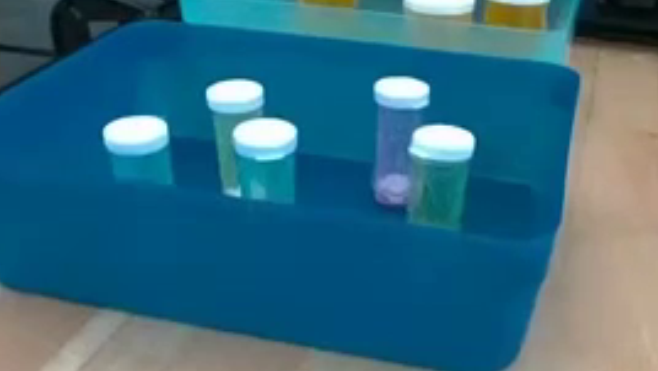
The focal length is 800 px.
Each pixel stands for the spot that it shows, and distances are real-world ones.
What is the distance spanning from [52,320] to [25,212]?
0.160 feet

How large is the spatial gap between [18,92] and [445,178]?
20.1 cm

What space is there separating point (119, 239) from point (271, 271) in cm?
6.4

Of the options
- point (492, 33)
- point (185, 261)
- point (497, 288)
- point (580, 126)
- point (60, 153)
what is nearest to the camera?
point (497, 288)

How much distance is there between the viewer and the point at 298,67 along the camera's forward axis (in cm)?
46.2

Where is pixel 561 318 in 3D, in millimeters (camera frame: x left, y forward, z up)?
(-102, 340, -58)

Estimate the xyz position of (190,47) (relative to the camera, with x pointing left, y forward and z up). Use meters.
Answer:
(0.079, 0.478, 0.078)

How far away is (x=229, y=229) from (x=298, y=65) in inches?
7.15

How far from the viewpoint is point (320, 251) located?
11.52 inches

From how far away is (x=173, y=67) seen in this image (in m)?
0.483

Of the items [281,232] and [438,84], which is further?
[438,84]

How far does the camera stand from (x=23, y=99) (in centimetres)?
38.7

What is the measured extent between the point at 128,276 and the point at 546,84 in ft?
0.770

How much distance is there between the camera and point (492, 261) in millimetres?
272

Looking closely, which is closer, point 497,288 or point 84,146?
point 497,288

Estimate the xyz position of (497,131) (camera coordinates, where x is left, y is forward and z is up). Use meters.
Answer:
(-0.093, 0.440, 0.029)

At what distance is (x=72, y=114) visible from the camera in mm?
419

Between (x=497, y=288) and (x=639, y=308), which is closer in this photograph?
(x=497, y=288)

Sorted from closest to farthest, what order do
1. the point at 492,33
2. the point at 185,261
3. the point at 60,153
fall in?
the point at 185,261
the point at 60,153
the point at 492,33

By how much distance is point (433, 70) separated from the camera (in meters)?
0.438

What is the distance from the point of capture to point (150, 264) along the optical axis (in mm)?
323

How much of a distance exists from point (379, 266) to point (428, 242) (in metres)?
0.022

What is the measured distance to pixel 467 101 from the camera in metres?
0.439
